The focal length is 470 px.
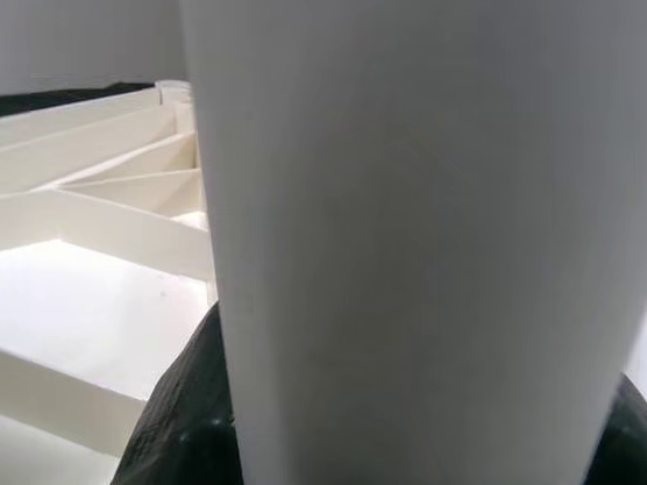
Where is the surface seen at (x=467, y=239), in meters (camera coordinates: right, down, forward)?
(0.014, 0.000, 0.046)

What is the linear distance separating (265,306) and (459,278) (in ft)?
0.071

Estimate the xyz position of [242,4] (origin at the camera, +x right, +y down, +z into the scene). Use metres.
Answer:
(-0.007, -0.022, 0.043)

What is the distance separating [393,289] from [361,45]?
0.95 inches

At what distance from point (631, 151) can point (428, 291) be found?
0.024m

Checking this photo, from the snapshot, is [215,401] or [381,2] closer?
[381,2]

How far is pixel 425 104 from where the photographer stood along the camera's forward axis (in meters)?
0.042

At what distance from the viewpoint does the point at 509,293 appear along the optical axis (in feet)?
0.161

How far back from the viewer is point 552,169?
0.044m

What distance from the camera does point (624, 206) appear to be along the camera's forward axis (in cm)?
4.7

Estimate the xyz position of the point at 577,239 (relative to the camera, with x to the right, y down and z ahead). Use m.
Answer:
(0.026, 0.000, 0.047)

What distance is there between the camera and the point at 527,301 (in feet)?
0.163

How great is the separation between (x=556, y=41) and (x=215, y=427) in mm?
55

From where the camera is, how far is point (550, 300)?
50mm

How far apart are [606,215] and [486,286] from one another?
1.4 centimetres

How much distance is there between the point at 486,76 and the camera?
41 mm

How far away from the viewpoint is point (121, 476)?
0.188ft

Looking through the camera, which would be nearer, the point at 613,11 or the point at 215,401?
the point at 613,11

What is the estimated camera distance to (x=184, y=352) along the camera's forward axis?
2.75 inches
